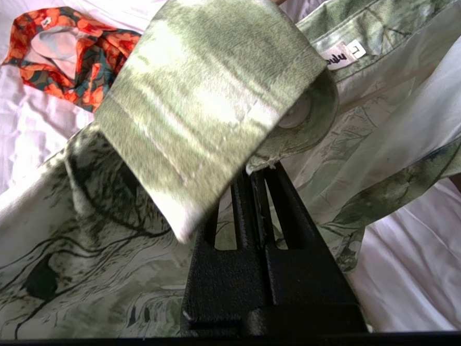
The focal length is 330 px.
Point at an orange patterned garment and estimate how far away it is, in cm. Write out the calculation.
Pixel: (70, 50)
Edge pixels: (49, 93), (82, 15)
Apparent size = sqrt((82 - 49)**2 + (93 - 15)**2) = 85 px
True size ~ 21.1 cm
Depth = focal length * true size / apparent size = 330 * 21.1 / 85 = 81.9 cm
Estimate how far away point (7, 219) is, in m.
0.095
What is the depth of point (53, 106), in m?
0.799
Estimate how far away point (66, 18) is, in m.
0.832
